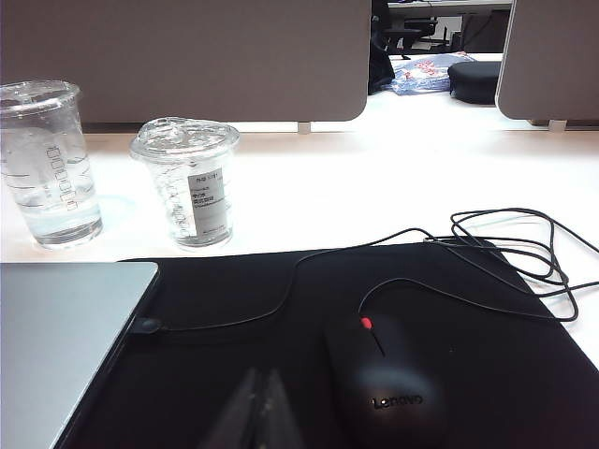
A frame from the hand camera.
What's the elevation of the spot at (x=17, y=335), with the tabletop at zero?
21 mm
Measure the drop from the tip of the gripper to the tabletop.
143 mm
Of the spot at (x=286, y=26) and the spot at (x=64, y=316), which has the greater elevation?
the spot at (x=286, y=26)
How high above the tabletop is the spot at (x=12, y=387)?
20 mm
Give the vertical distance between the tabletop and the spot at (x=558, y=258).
0 mm
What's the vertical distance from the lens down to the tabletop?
223 mm
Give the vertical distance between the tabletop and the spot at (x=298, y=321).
0 mm
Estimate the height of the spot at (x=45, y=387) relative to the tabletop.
19 mm
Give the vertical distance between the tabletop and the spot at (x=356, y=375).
29 mm
